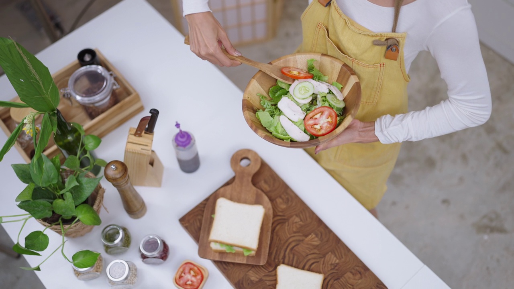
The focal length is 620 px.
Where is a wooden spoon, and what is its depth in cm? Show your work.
Position in the image: (257, 65)
Opposite edges: (184, 39), (294, 80)
Apparent size = √((294 - 184)² + (80 - 39)²) = 117 px
True size ≈ 24.4 cm
Depth = focal length × true size / apparent size = 620 × 24.4 / 117 = 129.3 cm
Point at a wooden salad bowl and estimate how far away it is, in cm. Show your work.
Position in the image: (301, 62)
Opposite edges: (242, 109), (357, 81)
Apparent size = √((357 - 242)² + (109 - 81)²) = 118 px
True size ≈ 24.8 cm
Depth = focal length × true size / apparent size = 620 × 24.8 / 118 = 130.3 cm
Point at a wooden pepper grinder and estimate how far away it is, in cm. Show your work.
Position in the image: (125, 188)
Opposite edges: (110, 161), (141, 216)
Apparent size = √((141 - 110)² + (216 - 161)²) = 63 px
True size ≈ 13.2 cm
Depth = focal length × true size / apparent size = 620 × 13.2 / 63 = 129.9 cm
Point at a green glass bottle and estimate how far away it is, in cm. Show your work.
Position in the image: (72, 142)
Opposite edges: (57, 109), (96, 175)
Apparent size = √((96 - 57)² + (175 - 109)²) = 77 px
True size ≈ 17.0 cm
Depth = focal length × true size / apparent size = 620 × 17.0 / 77 = 136.9 cm
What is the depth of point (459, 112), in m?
1.263
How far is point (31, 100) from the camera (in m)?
1.205
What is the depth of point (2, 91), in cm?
157.5
